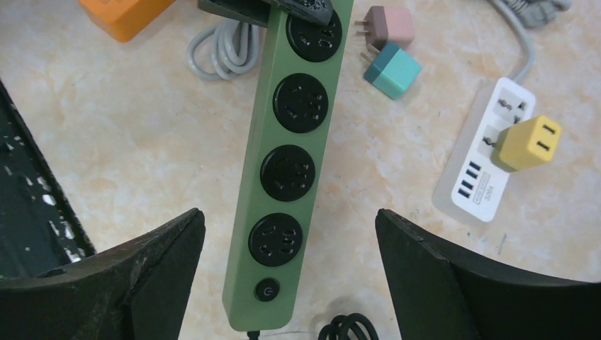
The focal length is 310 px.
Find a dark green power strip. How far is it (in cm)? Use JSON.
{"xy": [303, 51], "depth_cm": 18.3}
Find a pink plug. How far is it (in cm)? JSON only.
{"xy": [387, 23], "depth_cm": 32.2}
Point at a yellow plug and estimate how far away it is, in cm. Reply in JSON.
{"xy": [529, 141], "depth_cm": 26.2}
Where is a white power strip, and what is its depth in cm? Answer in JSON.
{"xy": [468, 193], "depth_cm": 29.1}
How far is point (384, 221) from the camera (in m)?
0.14
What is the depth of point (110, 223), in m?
0.27
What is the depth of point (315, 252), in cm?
28.9
